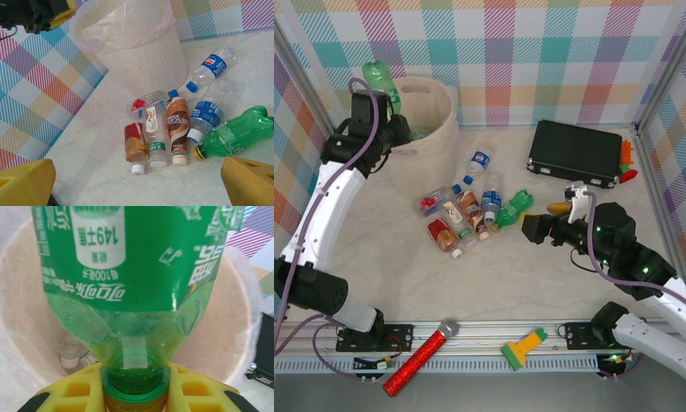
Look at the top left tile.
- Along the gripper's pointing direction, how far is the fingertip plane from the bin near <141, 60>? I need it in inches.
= 14.3
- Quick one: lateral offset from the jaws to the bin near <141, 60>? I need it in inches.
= right: 0.5
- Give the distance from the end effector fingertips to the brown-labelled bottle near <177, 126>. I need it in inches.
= 12.3
